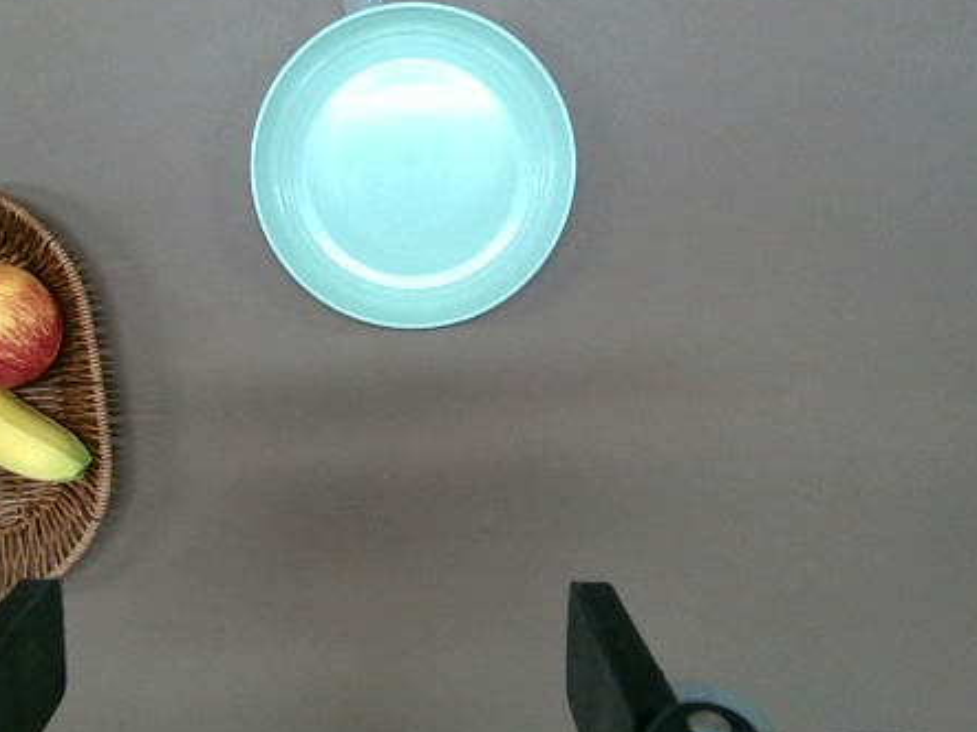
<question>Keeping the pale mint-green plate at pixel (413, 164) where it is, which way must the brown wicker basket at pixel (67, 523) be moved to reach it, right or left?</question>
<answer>Right</answer>
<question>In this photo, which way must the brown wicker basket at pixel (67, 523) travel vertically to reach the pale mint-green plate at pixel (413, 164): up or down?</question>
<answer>Up</answer>
